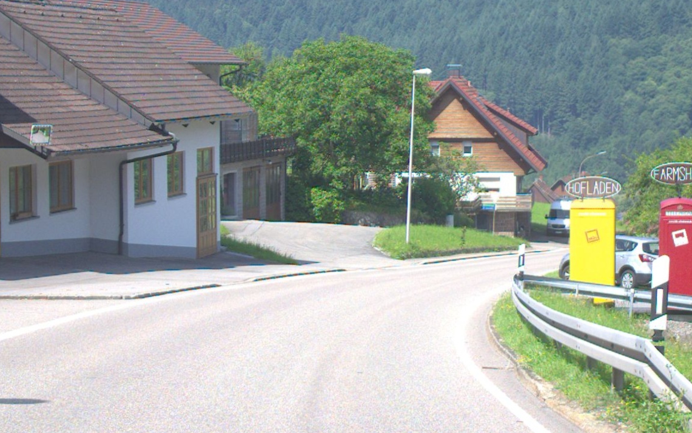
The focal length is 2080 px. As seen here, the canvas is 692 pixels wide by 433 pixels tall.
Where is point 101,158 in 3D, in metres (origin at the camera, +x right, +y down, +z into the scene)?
(-7.52, -1.76, 63.81)

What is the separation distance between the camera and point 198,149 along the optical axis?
2809 inches

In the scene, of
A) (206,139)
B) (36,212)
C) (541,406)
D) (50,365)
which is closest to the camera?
(541,406)

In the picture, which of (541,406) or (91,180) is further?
(91,180)

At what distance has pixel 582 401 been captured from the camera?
1839 cm

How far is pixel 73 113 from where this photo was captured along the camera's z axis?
57.2m

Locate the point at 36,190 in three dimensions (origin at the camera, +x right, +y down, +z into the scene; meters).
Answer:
(-8.73, -0.71, 58.43)

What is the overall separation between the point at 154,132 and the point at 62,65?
423 cm

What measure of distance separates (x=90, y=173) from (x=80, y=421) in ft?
158

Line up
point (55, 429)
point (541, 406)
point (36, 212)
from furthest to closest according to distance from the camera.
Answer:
point (36, 212), point (541, 406), point (55, 429)

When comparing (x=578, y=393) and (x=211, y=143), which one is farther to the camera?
(x=211, y=143)

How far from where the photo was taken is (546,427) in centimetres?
1627

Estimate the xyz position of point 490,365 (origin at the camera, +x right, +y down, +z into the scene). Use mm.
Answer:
(1692, 1735, 24411)

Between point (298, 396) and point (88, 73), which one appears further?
point (88, 73)

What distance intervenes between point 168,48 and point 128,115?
1235 cm

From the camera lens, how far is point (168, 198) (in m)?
66.8

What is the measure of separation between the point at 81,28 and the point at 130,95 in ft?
13.9

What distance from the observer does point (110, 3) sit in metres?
74.5

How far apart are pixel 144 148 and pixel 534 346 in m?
38.7

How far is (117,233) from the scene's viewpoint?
64697mm

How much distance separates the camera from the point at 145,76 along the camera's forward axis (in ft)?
217

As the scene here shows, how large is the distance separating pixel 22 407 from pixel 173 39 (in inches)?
2392

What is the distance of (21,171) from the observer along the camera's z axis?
5677 centimetres
